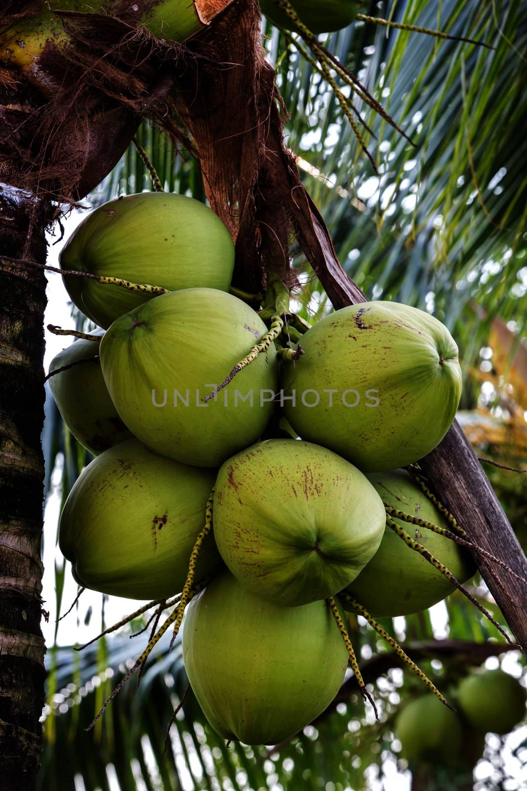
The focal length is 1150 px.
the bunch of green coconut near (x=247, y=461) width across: 1.6 ft.
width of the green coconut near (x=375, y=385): 0.6 ft.
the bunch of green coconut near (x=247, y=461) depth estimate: 4.2 ft.
